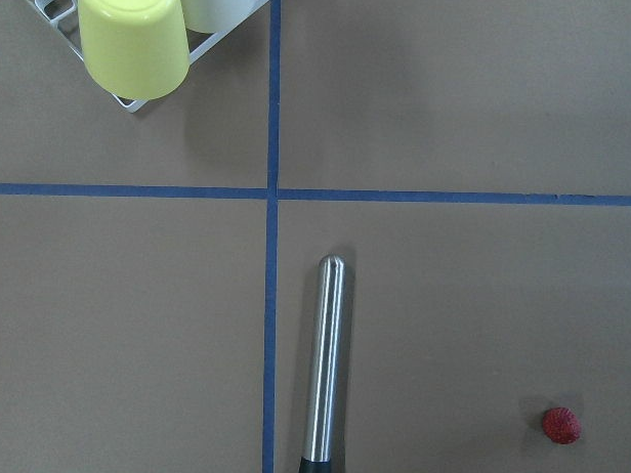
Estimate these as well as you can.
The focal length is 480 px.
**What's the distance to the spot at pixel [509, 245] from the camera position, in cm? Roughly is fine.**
44 cm

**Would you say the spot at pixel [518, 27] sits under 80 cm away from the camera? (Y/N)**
Y

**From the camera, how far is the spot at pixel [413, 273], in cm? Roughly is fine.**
43 cm

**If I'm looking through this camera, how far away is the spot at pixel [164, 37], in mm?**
307 mm

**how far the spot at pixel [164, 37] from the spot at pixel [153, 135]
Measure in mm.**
137 mm

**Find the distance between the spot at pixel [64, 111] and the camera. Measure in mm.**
427 mm

